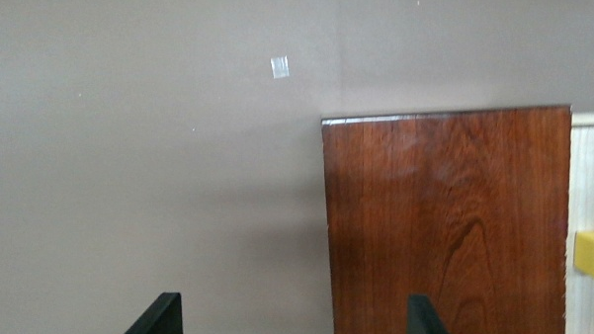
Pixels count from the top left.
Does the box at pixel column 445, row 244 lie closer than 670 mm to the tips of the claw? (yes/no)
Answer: yes
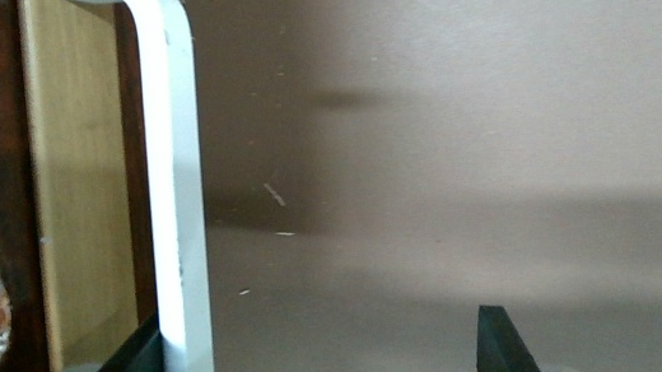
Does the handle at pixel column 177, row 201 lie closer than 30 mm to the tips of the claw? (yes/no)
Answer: no
